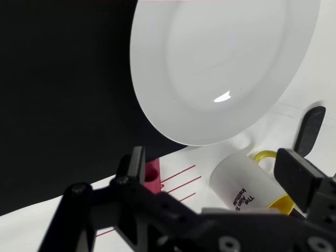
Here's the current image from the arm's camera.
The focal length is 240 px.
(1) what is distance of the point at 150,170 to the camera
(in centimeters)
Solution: In camera coordinates, the point at 150,170 has a depth of 30 cm.
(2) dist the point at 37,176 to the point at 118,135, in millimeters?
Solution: The Euclidean distance from the point at 37,176 to the point at 118,135 measures 91 mm.
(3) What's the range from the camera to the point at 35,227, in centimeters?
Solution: The estimated depth of the point at 35,227 from the camera is 27 cm.
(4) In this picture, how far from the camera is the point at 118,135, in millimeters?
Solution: From the lens, the point at 118,135 is about 260 mm away.
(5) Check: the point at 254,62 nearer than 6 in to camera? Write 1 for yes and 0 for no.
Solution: 0
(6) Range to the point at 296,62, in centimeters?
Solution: Along the camera's viewing axis, the point at 296,62 is 31 cm out.
